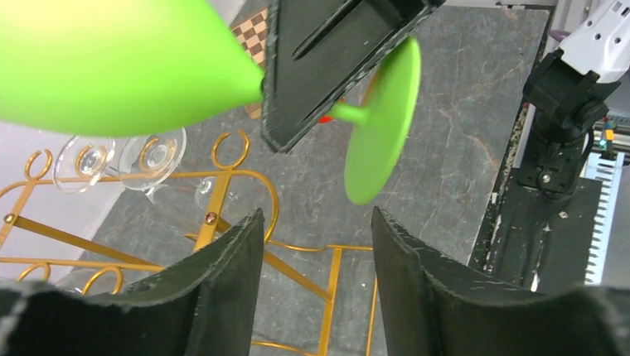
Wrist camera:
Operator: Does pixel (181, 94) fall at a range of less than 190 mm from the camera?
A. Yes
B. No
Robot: A. Yes
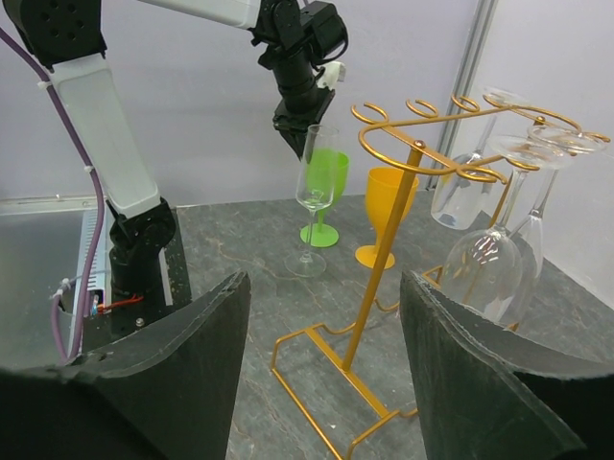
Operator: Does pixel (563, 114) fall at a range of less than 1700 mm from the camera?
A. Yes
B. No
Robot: A. Yes
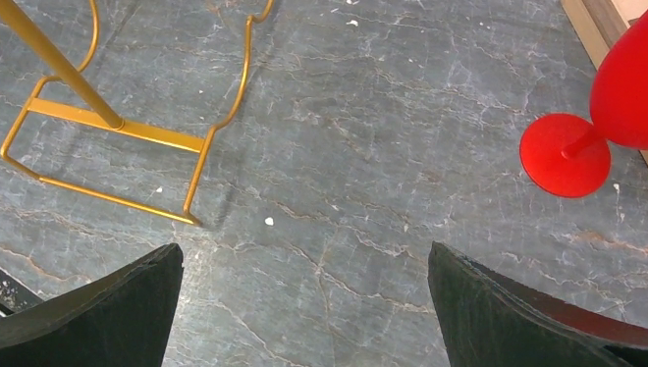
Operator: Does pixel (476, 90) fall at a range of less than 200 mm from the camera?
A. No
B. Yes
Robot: A. No
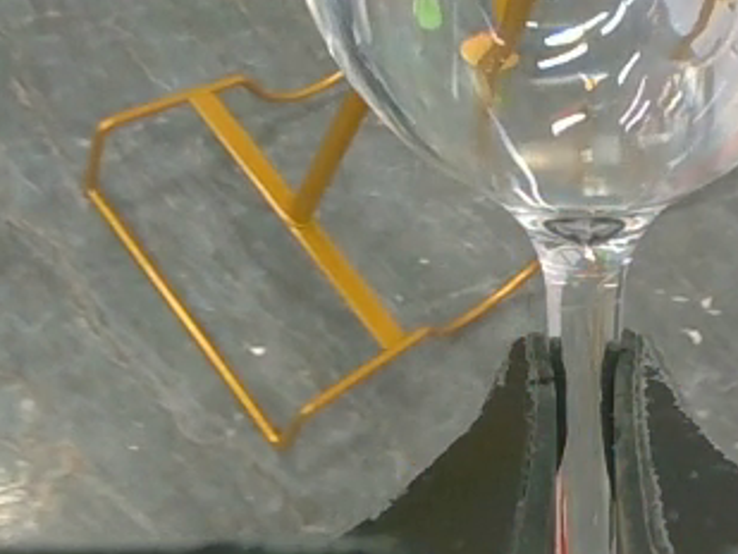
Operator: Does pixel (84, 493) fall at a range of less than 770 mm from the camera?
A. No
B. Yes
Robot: B. Yes
